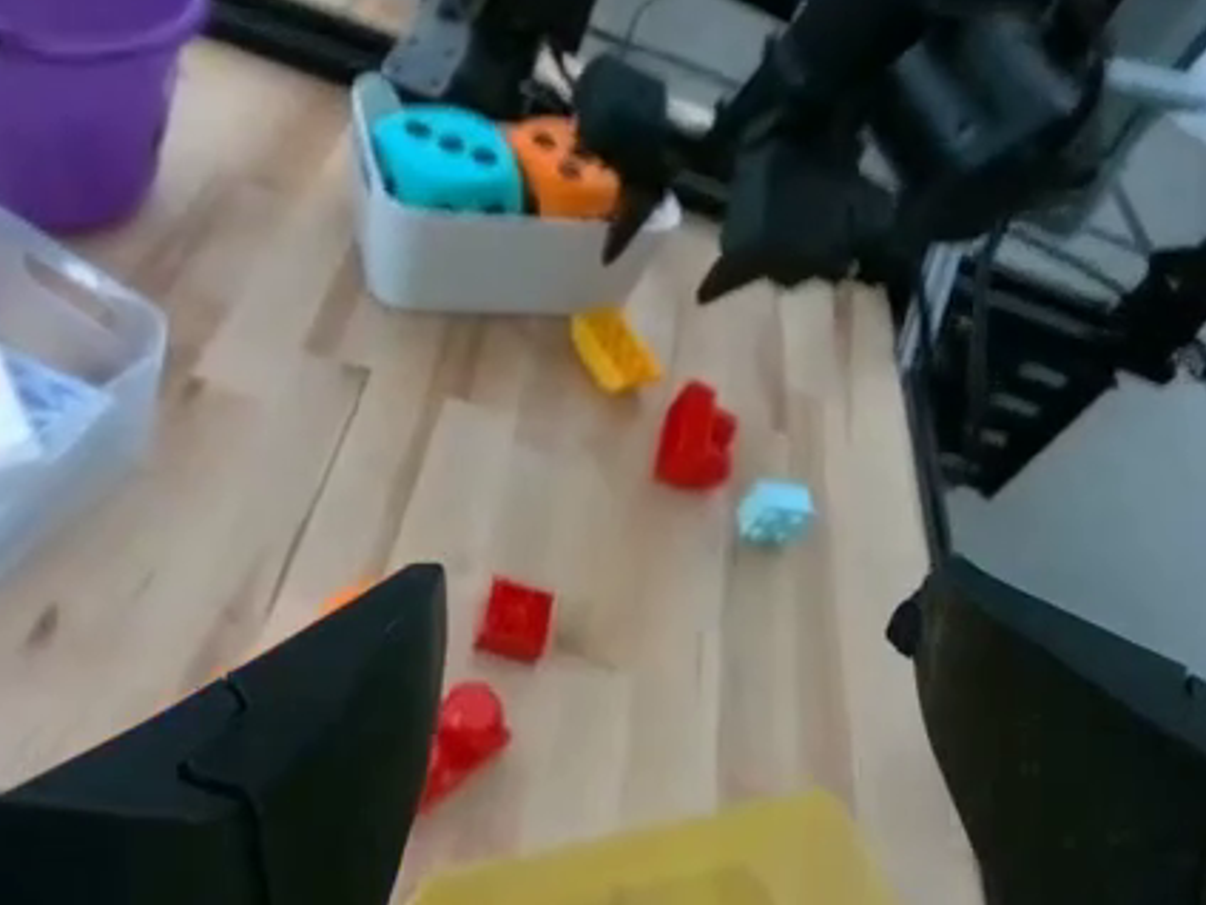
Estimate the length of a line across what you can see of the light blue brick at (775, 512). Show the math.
Actual size ≈ 4.4 cm
Opposite edges: (738, 512), (814, 512)
Size in pixels = 814 − 738 = 76 px
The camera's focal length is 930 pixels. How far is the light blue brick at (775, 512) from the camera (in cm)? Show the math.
Depth = focal length × actual size / size in pixels = 930 × 4.4 / 76 = 53.8 cm
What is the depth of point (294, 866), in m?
0.067
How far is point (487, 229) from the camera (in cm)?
53.1
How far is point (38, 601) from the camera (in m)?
0.388
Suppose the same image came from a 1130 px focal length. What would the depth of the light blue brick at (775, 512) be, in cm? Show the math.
Depth = focal length × actual size / size in pixels = 1130 × 4.4 / 76 = 65.4 cm
